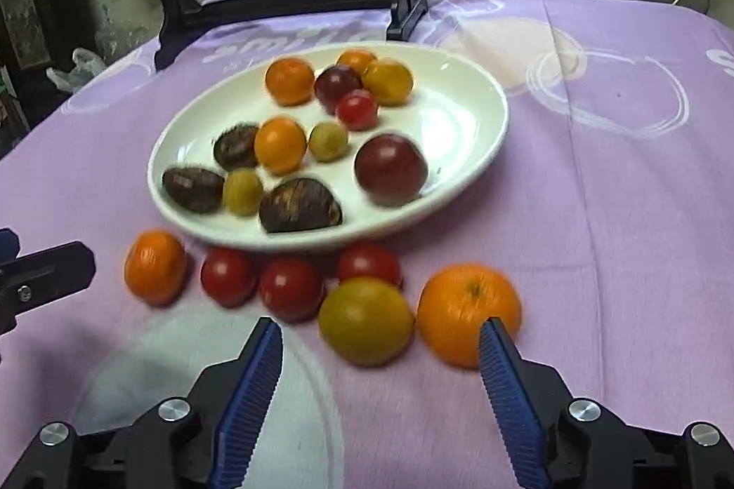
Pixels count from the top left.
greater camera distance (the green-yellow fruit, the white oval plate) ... The white oval plate
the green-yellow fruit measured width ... 0.037 m
